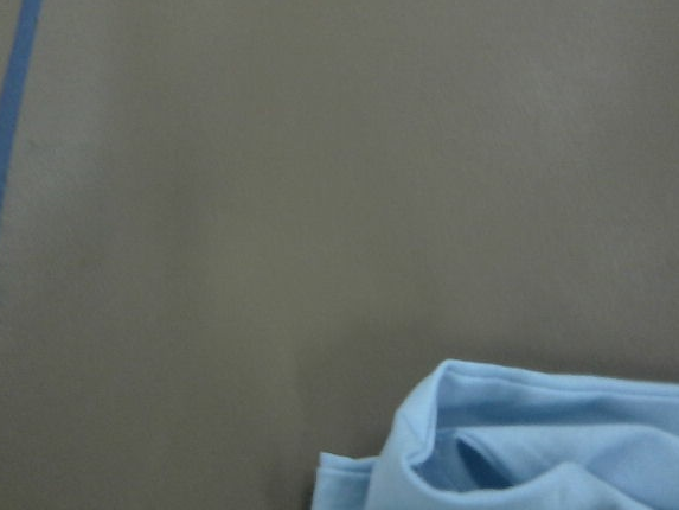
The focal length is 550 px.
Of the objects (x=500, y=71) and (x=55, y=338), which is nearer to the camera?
(x=55, y=338)

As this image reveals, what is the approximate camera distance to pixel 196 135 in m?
0.248

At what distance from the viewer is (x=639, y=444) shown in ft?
0.583

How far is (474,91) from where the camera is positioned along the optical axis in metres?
0.247

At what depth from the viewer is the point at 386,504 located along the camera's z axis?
0.173 metres

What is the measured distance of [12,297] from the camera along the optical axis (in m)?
0.223

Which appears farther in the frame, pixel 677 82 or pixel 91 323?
pixel 677 82

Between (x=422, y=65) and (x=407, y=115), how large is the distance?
0.094 ft

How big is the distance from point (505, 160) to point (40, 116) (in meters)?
0.214

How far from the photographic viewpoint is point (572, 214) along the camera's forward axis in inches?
8.67

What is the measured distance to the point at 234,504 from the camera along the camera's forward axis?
0.186 meters

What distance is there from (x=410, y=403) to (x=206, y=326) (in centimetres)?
8.4

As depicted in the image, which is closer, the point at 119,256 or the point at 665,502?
the point at 665,502

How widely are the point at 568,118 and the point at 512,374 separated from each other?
118mm

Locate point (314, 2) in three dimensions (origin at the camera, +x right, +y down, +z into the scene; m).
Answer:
(-0.012, -0.124, 0.275)

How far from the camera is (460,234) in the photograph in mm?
220

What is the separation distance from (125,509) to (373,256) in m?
0.128

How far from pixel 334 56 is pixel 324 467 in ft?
0.596

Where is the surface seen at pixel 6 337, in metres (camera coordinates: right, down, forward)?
(-0.133, 0.033, 0.217)

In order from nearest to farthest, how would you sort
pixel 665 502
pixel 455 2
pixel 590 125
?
pixel 665 502 → pixel 590 125 → pixel 455 2

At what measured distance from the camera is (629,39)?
0.827ft

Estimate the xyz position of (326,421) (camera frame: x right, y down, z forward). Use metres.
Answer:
(-0.005, 0.059, 0.195)

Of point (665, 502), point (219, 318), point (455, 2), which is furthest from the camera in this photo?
point (455, 2)
